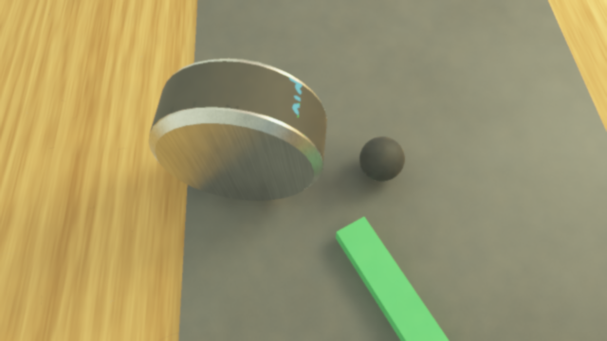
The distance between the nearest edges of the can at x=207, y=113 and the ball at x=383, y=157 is 0.025 metres.
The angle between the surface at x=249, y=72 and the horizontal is 10°.
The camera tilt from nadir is 28°.
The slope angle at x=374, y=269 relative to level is 0°.
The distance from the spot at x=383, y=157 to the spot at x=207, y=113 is 0.102 metres.
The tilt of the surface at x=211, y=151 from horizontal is 90°.
